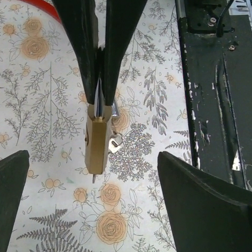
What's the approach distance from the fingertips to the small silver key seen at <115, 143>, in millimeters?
Approx. 107 mm
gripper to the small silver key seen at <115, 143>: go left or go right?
Right
